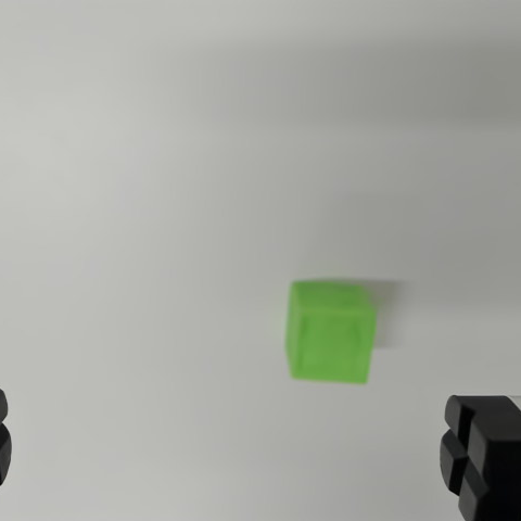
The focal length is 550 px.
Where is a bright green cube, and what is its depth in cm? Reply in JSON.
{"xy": [331, 322], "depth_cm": 37.3}
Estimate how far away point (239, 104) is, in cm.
37.8
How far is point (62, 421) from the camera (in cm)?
45.5
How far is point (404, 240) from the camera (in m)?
0.41
